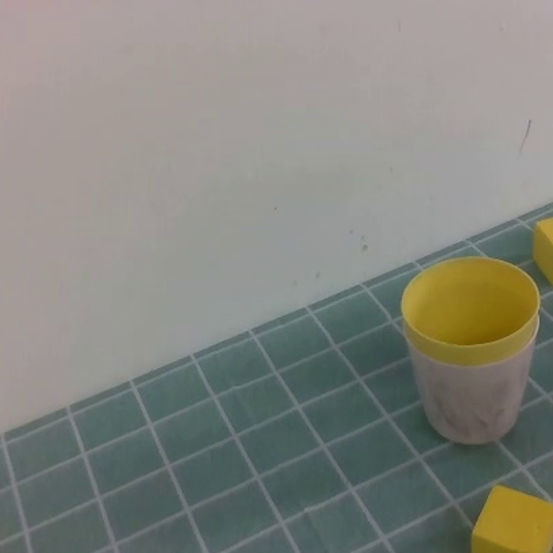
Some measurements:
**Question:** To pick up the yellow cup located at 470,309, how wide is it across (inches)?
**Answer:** 3.1 inches

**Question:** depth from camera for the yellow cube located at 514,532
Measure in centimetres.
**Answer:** 43.4 centimetres

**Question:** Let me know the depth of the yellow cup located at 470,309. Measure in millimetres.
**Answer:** 522 millimetres

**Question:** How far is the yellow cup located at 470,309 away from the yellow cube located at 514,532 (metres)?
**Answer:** 0.149 metres

